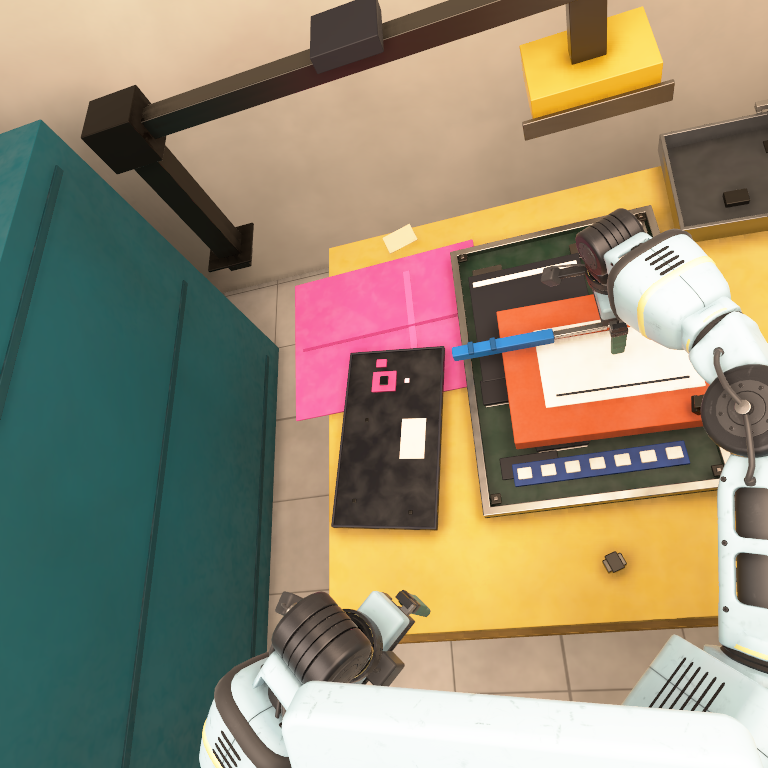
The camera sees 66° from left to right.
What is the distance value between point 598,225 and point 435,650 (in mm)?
1317

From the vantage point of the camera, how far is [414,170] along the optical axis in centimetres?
192.3

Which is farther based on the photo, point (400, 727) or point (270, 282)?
point (270, 282)

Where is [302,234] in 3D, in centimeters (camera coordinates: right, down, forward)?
(-29.9, -54.8, 218.4)

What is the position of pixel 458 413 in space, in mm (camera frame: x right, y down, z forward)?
(142, 56, 1134)

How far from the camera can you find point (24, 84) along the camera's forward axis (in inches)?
62.62

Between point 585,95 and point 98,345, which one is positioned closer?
point 585,95

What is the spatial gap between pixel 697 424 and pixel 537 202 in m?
0.58

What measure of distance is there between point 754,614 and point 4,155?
1.57 meters

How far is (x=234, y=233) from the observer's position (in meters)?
1.47

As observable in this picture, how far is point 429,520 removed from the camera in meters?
1.05

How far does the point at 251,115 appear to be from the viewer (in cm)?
170.8

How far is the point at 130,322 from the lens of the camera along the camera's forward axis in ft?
4.87

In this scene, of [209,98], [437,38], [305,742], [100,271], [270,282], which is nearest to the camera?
[305,742]

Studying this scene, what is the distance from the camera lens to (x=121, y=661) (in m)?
1.27

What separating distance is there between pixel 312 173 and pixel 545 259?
100.6cm

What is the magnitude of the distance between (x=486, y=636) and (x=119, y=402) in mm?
965

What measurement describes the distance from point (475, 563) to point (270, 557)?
1.11m

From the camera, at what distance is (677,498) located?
3.137 feet

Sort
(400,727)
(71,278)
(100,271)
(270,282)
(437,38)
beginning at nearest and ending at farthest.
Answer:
(400,727)
(437,38)
(71,278)
(100,271)
(270,282)

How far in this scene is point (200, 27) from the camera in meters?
1.47

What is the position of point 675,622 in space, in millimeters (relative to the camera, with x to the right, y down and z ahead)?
(457, 374, 933)

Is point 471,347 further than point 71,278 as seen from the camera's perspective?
No
